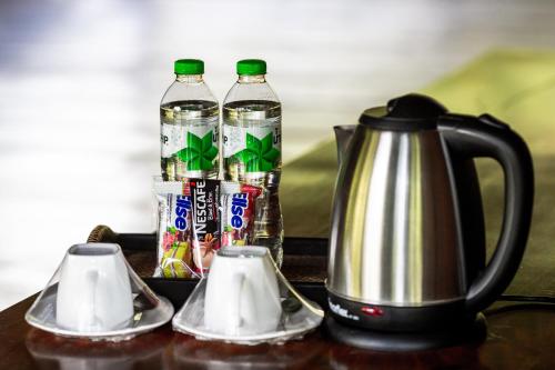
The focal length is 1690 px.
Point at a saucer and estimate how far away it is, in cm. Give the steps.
Position in the image: (274, 337)
Edges: (173, 319), (319, 325)
Size in the image = √((319 - 173)² + (325 - 319)²) = 146 px
True size ≈ 13.5 cm
Depth = focal length · true size / size in the image = 1690 · 13.5 / 146 = 156.3 cm
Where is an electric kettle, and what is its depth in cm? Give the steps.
Position in the image: (422, 217)
Edges: (391, 330), (451, 115)
Size in the image = √((451 - 391)² + (330 - 115)²) = 223 px
True size ≈ 20.2 cm
Depth = focal length · true size / size in the image = 1690 · 20.2 / 223 = 153.1 cm
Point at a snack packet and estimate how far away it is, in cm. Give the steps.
Position in the image: (174, 230)
Edges: (171, 181), (177, 277)
Size in the image = √((177 - 171)² + (277 - 181)²) = 96 px
True size ≈ 9.5 cm
Depth = focal length · true size / size in the image = 1690 · 9.5 / 96 = 167.2 cm
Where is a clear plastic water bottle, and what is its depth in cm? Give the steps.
Position in the image: (254, 146)
Edges: (243, 61), (279, 263)
Size in the image = √((279 - 243)² + (263 - 61)²) = 205 px
True size ≈ 21.2 cm
Depth = focal length · true size / size in the image = 1690 · 21.2 / 205 = 174.8 cm
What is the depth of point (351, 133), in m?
1.595
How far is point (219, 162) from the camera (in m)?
1.794
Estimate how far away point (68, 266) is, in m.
1.551
